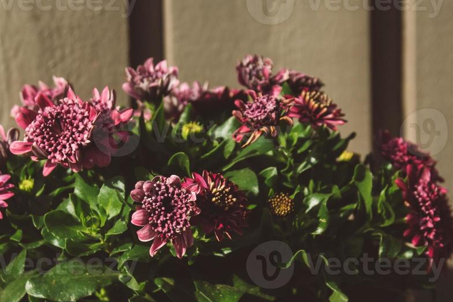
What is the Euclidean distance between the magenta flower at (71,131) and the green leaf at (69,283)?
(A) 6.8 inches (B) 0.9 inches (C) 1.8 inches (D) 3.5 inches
D
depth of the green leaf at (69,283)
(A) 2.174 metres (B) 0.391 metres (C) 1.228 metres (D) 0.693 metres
D
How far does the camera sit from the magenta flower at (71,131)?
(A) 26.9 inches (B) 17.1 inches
A
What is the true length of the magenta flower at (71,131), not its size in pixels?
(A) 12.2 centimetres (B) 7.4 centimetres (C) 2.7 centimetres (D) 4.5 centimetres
B
